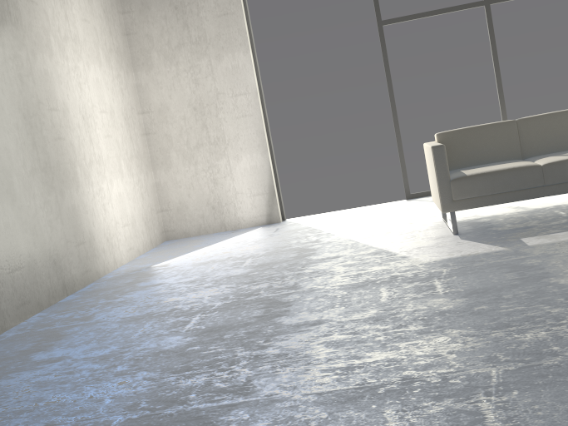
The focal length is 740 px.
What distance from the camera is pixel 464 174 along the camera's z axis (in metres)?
4.77

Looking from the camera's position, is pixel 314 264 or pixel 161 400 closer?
pixel 161 400

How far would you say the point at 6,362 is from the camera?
11.4ft

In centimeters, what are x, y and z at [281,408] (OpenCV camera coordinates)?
(-1, 59, 226)

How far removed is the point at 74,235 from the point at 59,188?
37cm

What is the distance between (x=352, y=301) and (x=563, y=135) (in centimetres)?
257

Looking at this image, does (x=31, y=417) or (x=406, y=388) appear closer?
(x=406, y=388)

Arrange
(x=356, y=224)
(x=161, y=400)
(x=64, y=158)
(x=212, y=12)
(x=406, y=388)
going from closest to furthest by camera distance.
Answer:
1. (x=406, y=388)
2. (x=161, y=400)
3. (x=64, y=158)
4. (x=356, y=224)
5. (x=212, y=12)

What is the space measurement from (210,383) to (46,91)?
337cm

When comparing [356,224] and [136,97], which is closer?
[356,224]

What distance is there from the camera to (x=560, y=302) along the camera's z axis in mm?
2845

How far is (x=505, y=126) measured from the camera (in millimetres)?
5231

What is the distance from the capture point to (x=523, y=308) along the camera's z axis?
2.86 meters

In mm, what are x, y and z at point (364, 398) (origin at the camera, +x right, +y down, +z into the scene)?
(240, 554, 2210)

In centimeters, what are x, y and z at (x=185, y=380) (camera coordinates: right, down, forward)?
(-36, 61, 271)

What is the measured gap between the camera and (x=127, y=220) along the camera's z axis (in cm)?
650

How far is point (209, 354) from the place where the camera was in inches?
118

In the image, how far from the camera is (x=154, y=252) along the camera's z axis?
22.1ft

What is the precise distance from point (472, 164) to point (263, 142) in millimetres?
2526

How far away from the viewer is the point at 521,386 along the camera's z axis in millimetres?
2092

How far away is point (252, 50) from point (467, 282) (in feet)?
14.6

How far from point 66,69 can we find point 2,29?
0.95m

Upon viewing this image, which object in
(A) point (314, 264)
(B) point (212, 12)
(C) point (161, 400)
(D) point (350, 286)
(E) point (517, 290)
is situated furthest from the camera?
(B) point (212, 12)
